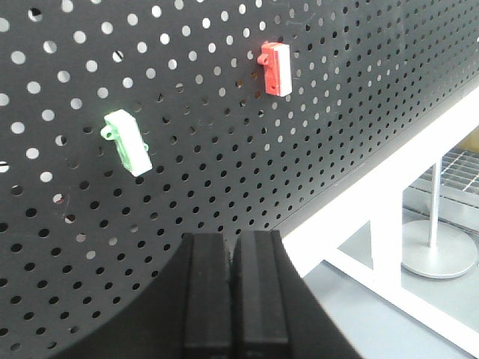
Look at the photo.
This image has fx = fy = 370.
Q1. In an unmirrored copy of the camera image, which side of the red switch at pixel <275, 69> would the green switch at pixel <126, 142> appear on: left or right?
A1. left

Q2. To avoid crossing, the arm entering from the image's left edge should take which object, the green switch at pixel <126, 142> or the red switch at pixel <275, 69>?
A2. the green switch

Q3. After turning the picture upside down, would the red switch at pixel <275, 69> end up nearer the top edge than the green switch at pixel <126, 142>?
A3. no

